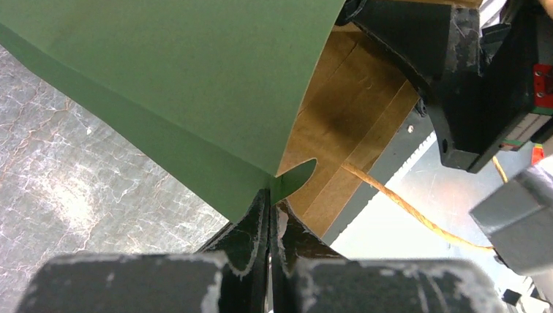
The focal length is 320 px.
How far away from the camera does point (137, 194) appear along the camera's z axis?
308mm

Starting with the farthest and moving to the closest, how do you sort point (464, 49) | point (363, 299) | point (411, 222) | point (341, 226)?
point (411, 222) > point (341, 226) > point (464, 49) > point (363, 299)

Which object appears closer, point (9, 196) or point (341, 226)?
point (9, 196)

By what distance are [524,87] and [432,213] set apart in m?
0.444

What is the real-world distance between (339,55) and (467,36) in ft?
0.243

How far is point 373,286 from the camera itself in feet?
0.104

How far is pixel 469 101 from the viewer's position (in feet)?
0.525

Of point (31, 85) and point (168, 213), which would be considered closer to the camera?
point (31, 85)

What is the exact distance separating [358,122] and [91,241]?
0.263 meters

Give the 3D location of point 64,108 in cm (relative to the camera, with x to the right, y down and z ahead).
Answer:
(-18.8, -4.2, 27.5)

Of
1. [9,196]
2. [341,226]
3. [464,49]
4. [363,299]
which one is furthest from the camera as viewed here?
[341,226]

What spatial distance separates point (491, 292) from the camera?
3.2 centimetres

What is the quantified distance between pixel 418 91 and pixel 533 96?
0.070 m

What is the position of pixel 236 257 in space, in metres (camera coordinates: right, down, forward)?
(-0.009, 0.023, 0.072)

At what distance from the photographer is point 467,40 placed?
175 millimetres

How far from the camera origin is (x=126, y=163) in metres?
0.302

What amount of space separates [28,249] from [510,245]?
33.8 centimetres

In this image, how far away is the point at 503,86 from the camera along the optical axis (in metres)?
0.138

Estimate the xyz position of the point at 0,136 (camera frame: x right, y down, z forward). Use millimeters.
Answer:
(-228, -17, 256)

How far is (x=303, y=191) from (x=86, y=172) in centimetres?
21.8

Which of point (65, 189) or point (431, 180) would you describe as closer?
point (65, 189)

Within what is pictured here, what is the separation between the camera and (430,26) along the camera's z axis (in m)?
0.182

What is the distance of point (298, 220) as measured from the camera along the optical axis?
0.334ft
